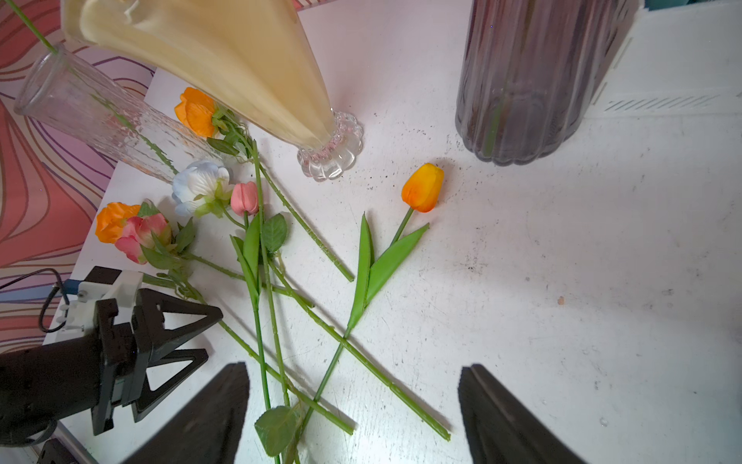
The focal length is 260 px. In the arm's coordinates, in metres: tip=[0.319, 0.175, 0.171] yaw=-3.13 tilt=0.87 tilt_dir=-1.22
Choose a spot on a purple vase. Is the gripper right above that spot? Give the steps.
Purple vase: at (534, 80)
Going straight down, the gripper lands at: (424, 351)
Error right in the image ≈ 0.098 m
Error up in the image ≈ 0.163 m
Image right, in the arm's axes = (cos(yaw), sin(yaw)) = (cos(-3.13), sin(-3.13)) = (-1.000, -0.012)
Image up, in the arm's axes = (-sin(yaw), cos(yaw)) = (0.012, -1.000)
Move = error right * image right + error up * image up = 0.098 * (-1.000, -0.012) + 0.163 * (0.012, -1.000) = (-0.096, -0.164) m
Goal = tip + move = (0.319, 0.175) + (-0.096, -0.164) = (0.223, 0.011) m
Length of the move = sqrt((-0.096)^2 + (-0.164)^2) = 0.190 m
Lined up (within 0.02 m)? 0.190 >= 0.02, so no
